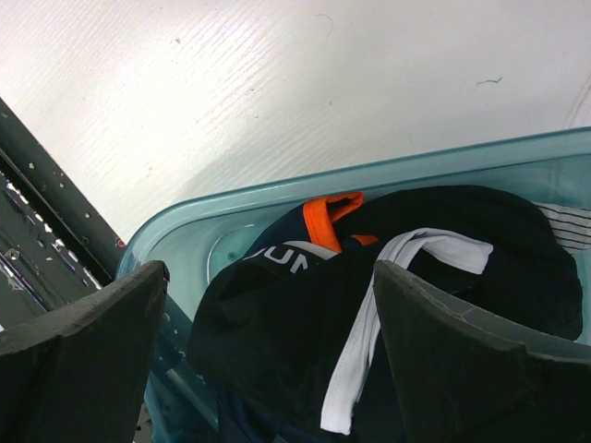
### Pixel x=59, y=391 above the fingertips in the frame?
No.

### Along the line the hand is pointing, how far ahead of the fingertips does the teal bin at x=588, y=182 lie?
10.7 cm along the approach axis.

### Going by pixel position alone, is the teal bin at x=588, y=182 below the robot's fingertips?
No.

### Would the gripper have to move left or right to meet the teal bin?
Right, I think.

